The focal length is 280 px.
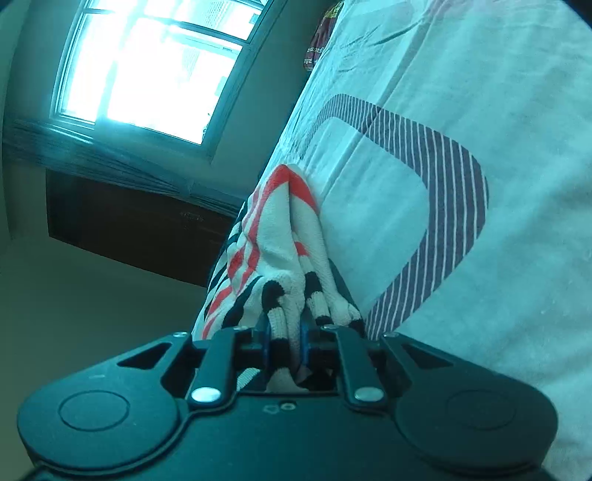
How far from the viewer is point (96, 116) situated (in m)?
1.46

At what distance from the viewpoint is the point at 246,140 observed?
5.696 ft

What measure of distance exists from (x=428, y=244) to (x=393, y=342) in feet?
0.15

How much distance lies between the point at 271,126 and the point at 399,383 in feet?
6.08

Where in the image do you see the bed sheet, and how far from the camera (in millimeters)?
[462,129], 96 millimeters

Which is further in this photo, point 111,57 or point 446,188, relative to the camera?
point 111,57

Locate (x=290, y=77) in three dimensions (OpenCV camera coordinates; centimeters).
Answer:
(0.2, -111.2, 149.7)

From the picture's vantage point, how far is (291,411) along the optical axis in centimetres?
5.3

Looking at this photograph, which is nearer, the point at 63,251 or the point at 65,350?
the point at 65,350

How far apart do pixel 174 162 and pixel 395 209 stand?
1.93 meters

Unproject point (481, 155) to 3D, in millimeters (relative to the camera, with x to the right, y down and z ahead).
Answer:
(76, -39, 85)

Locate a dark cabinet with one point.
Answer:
[140, 229]

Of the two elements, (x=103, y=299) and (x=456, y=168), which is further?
(x=103, y=299)

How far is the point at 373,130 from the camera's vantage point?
16.5 cm

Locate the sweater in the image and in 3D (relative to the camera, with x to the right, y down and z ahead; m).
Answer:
[273,236], at (-0.009, -0.009, 0.152)

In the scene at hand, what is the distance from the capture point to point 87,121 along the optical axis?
148.2 cm

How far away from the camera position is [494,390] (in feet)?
0.16

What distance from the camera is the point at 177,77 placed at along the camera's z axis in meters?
1.52

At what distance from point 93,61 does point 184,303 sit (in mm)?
2201

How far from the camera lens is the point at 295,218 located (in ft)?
0.57
